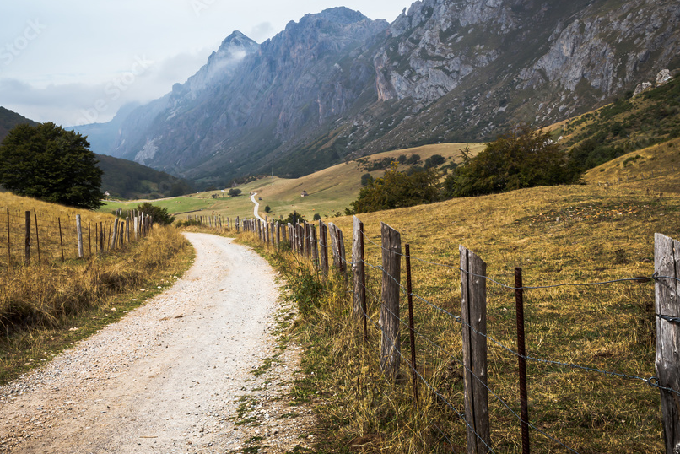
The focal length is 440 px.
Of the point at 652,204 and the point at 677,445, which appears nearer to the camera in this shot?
the point at 677,445

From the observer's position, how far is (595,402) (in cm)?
495

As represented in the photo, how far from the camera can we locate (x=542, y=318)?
820cm

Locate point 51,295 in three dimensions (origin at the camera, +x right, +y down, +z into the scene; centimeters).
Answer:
(-627, 150, 937)

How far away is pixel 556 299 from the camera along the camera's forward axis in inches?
372

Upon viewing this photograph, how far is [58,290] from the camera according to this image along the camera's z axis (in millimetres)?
9567

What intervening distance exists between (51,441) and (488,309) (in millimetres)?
7665

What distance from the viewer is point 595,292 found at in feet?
31.3

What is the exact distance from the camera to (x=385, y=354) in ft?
17.5

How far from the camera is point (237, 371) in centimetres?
672

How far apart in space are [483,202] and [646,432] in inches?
930

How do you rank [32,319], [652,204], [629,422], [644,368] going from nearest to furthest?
[629,422] → [644,368] → [32,319] → [652,204]

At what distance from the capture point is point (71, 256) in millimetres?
17322

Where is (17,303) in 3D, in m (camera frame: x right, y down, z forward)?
(-6.32, 1.50, 8.42)

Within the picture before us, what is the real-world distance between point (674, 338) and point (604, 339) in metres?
5.37

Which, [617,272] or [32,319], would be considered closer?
[32,319]

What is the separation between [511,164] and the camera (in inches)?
1516

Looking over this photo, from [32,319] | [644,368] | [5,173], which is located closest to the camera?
[644,368]

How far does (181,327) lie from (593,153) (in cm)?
8119

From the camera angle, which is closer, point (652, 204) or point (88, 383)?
point (88, 383)

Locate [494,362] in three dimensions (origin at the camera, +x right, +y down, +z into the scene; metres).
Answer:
(2.16, 1.90, 6.21)

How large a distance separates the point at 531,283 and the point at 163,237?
21.3 m

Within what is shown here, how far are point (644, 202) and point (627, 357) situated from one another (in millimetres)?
15918
